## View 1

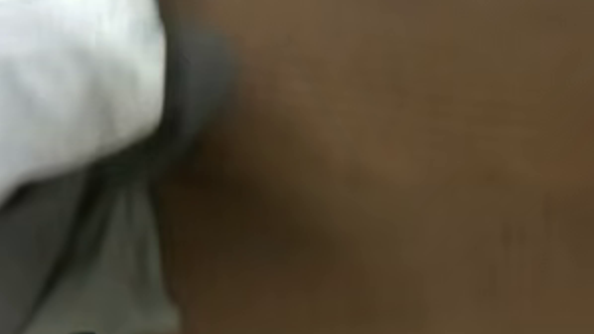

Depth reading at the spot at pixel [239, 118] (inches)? 15.1 inches
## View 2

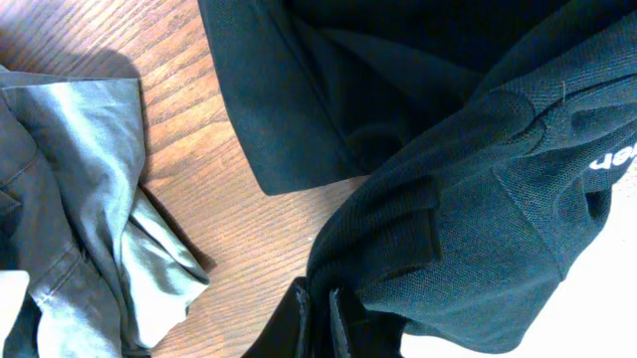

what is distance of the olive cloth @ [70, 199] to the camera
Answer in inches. 7.8 inches
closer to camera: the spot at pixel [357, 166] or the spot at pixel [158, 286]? The spot at pixel [357, 166]
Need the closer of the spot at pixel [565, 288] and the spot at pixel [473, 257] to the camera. The spot at pixel [473, 257]
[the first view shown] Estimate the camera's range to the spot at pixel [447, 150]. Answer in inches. 15.6 inches
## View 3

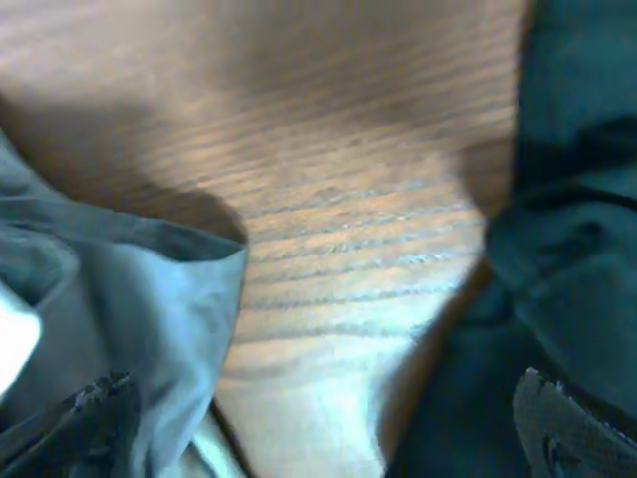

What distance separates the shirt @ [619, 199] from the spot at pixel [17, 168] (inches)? 10.5 inches
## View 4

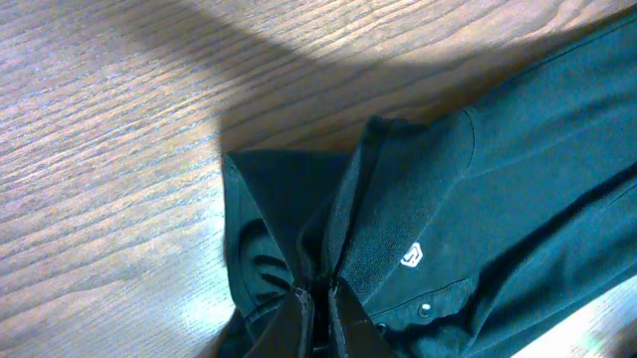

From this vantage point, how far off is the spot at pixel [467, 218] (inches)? 11.4 inches
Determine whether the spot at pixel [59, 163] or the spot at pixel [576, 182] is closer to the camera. The spot at pixel [59, 163]
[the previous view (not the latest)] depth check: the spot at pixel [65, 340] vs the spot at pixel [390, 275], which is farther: The spot at pixel [390, 275]
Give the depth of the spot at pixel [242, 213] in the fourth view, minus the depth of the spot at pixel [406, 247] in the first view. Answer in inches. -4.8 inches
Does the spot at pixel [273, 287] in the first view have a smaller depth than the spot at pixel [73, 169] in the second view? No
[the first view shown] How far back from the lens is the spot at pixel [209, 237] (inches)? 13.7 inches
